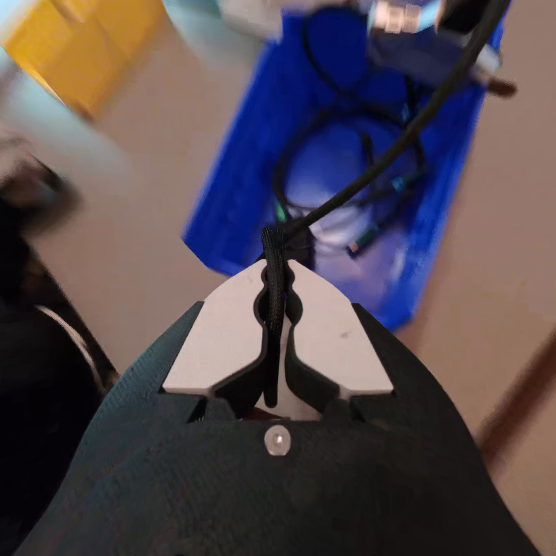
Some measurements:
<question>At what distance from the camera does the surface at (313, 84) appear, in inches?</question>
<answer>It's roughly 12.5 in from the lens.</answer>
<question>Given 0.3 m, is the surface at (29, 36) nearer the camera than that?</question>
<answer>no</answer>
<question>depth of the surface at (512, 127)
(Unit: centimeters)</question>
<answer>Its depth is about 26.5 cm.</answer>
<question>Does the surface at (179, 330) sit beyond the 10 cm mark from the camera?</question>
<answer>no</answer>
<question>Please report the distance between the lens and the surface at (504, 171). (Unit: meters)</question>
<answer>I'd say 0.257 m.</answer>
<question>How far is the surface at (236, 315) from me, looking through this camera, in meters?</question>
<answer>I'd say 0.088 m.</answer>
